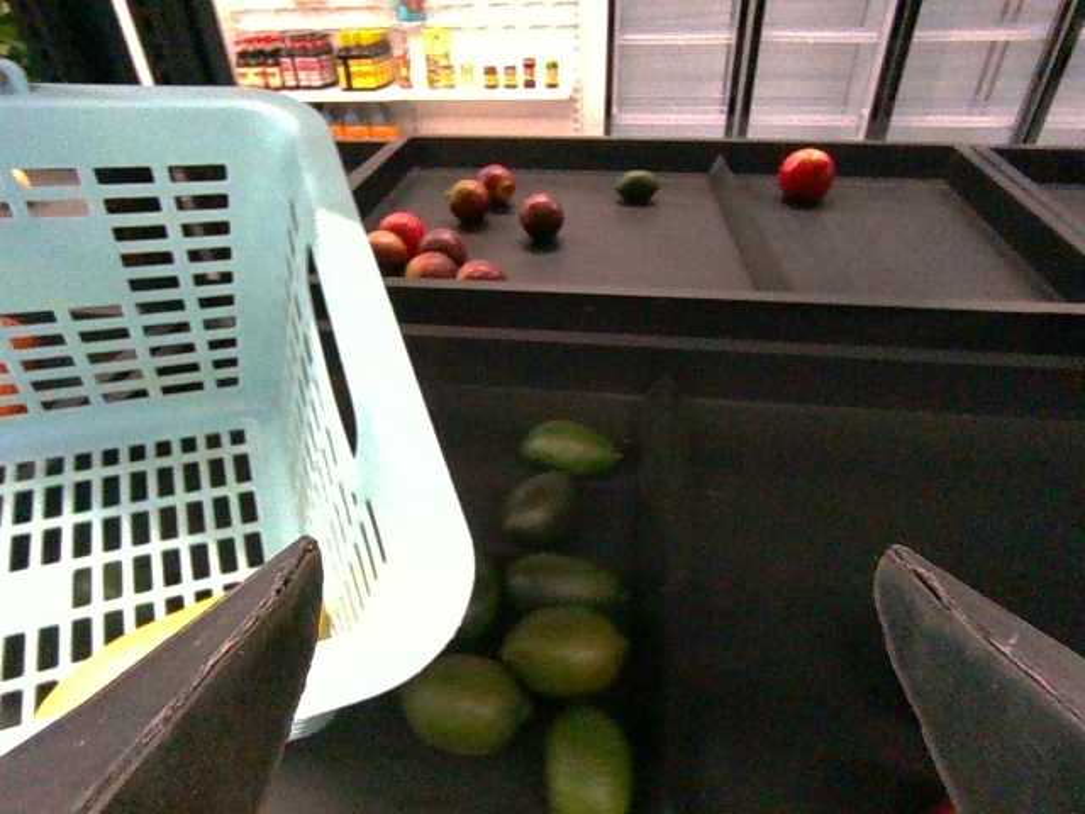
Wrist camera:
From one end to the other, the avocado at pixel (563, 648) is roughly nine centimetres.
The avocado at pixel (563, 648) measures six centimetres across.
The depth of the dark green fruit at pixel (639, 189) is one hundred twenty-four centimetres.
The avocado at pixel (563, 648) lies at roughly forty-six centimetres from the camera.
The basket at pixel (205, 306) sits thirty-seven centimetres from the camera.
